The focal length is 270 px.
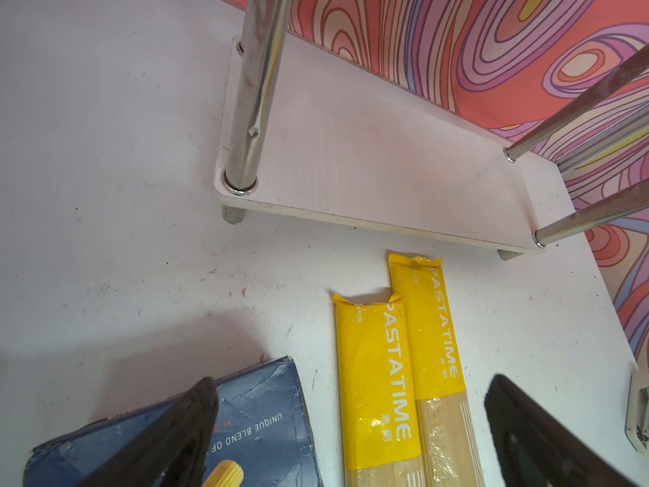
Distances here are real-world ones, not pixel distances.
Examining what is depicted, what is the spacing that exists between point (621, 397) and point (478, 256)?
15.00 inches

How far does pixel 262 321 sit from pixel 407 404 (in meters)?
0.17

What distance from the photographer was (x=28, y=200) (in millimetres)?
249

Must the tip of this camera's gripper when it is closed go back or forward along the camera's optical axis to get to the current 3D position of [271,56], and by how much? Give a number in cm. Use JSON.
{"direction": "forward", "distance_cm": 4.9}

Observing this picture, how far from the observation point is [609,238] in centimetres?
63.2

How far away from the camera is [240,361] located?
262 mm

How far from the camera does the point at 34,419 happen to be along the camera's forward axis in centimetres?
20.7

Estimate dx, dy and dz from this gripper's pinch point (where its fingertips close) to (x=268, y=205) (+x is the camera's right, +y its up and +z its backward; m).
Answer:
(-0.059, 0.082, -0.164)

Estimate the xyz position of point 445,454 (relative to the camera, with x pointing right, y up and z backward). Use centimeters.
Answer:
(12.6, -20.5, -27.4)

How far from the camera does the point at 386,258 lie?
367 millimetres

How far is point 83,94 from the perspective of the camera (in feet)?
0.97

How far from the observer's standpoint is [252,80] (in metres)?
0.16

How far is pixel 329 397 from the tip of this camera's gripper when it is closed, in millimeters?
208

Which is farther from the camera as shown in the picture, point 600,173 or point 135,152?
point 600,173

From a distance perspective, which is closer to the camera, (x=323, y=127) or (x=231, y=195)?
(x=231, y=195)

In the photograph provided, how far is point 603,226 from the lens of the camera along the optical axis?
64.6cm

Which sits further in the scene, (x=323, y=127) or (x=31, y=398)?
(x=323, y=127)

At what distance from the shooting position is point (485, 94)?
577 millimetres

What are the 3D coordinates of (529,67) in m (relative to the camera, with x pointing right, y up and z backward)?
(0.429, 0.344, -0.523)

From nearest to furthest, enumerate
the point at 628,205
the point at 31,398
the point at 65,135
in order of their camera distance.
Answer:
the point at 31,398 < the point at 65,135 < the point at 628,205

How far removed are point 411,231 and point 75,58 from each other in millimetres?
397

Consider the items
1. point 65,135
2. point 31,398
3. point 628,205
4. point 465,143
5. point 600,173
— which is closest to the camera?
point 31,398

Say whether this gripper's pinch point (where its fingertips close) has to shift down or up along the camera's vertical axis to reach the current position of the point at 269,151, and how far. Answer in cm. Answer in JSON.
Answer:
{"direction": "up", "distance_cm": 13.5}

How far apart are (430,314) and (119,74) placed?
436mm

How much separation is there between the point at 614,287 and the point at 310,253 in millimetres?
798

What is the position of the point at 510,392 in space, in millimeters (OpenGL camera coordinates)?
(57, -42, -78)

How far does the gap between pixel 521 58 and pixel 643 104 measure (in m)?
0.37
